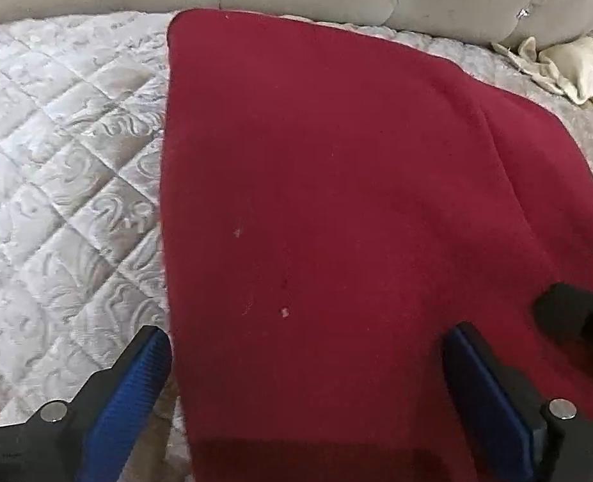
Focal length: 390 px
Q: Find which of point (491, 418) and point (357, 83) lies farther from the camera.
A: point (357, 83)
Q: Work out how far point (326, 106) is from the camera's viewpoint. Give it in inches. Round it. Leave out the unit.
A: 5
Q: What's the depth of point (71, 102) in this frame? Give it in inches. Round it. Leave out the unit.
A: 7
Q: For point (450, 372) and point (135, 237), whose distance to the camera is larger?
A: point (135, 237)
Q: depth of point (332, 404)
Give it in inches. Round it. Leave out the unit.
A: 4
